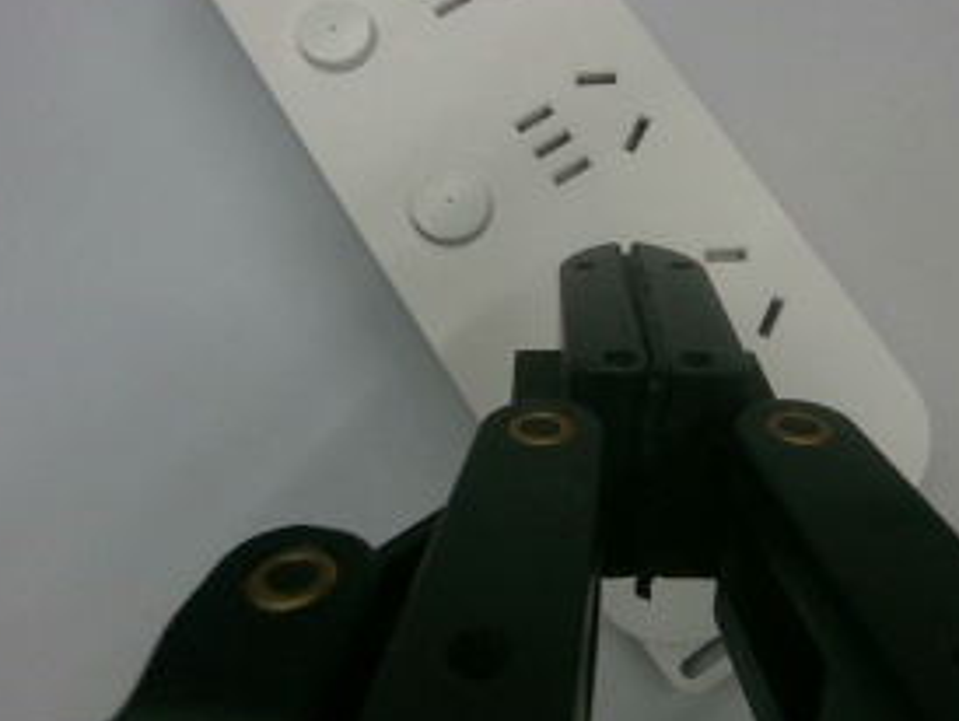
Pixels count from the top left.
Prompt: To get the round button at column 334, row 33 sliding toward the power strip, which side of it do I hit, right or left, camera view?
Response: Left

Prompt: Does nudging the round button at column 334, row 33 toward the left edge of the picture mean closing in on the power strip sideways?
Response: No

